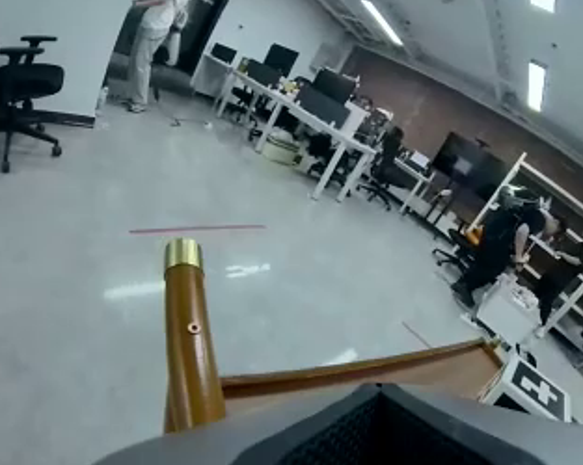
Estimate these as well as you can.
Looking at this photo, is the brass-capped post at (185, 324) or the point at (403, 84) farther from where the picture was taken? The point at (403, 84)
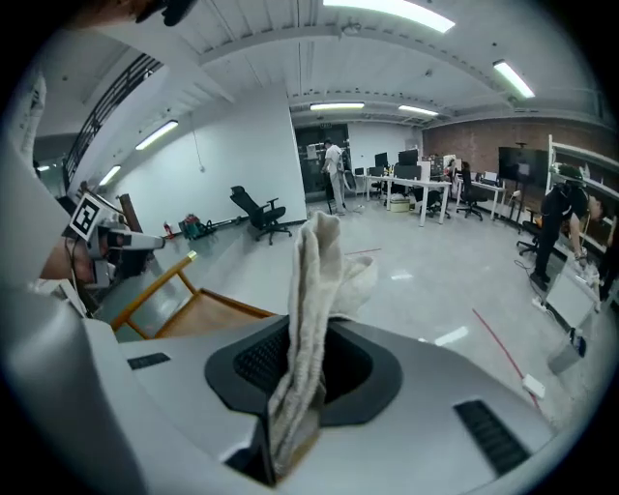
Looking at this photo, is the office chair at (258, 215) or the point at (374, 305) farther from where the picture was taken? The office chair at (258, 215)
